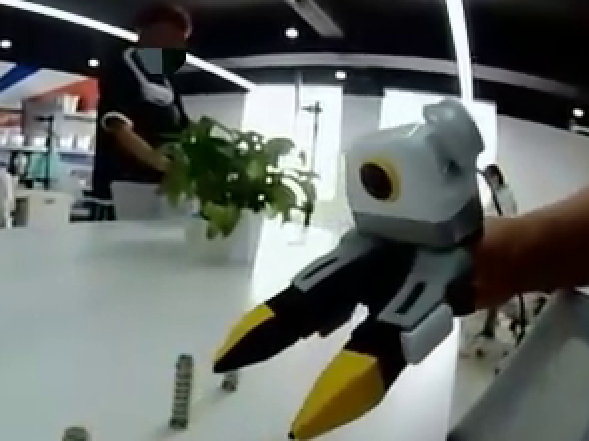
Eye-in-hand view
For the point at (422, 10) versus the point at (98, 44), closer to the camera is the point at (422, 10).
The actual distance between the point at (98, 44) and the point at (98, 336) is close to 5.71 m.
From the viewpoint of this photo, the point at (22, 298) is 0.51 m away.
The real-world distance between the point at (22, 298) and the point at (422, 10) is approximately 4.43 m.
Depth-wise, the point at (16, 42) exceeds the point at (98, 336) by 4.12 m.
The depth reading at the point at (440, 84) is 4.88 m.
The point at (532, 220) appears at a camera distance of 0.28 m.
